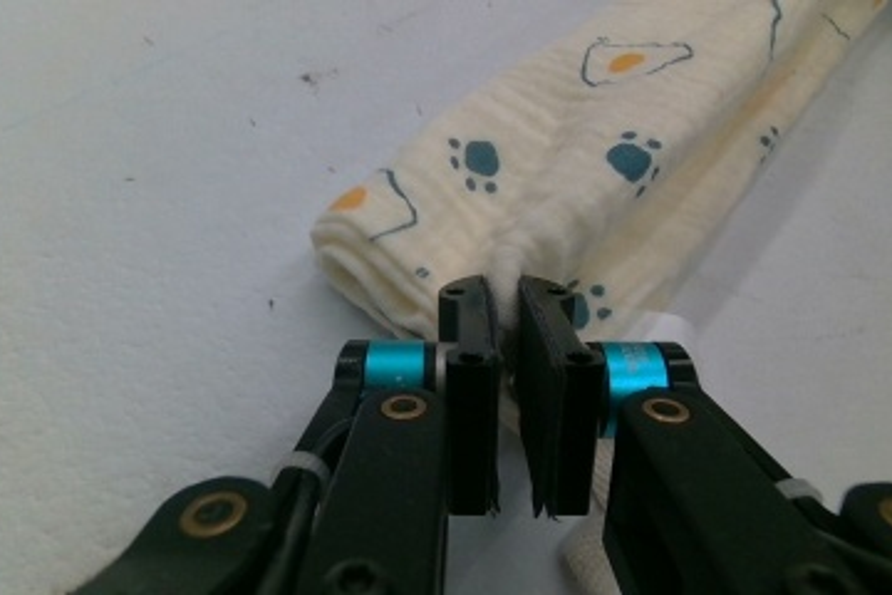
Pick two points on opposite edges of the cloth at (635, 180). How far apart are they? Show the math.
True size ≈ 7.4 cm
Edge pixels: (542, 53), (693, 259)
Size in pixels = sqrt((693 - 542)^2 + (259 - 53)^2) = 255 px
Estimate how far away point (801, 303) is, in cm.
14.8
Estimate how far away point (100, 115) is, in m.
0.161
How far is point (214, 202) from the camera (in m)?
0.147
